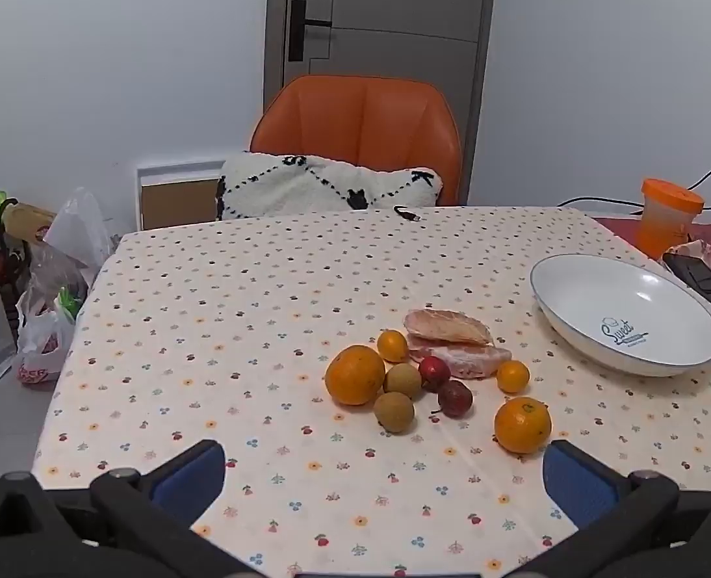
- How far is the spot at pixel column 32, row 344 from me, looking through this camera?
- 1.36m.
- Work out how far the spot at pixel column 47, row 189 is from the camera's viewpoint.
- 1.59m.
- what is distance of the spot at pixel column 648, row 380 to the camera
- 0.37m.
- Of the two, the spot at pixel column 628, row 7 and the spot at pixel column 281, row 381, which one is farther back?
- The spot at pixel column 628, row 7.
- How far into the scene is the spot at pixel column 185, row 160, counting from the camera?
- 1.73m.
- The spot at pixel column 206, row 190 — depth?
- 1.68m.
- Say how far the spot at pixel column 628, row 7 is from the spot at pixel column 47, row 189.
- 2.08m.
